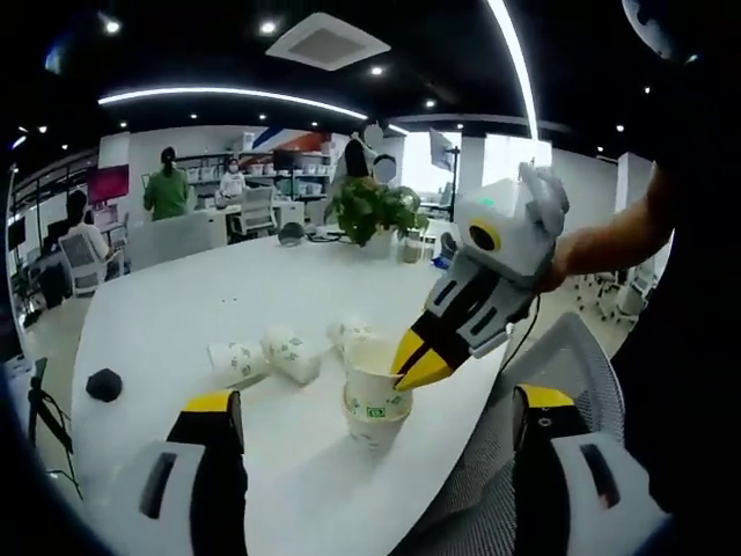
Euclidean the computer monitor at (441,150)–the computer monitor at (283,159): 276.0 cm.
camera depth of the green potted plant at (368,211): 80.4 cm.
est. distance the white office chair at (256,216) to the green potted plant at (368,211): 245.9 cm.
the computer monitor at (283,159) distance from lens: 354.0 cm.
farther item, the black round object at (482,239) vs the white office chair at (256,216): The white office chair.
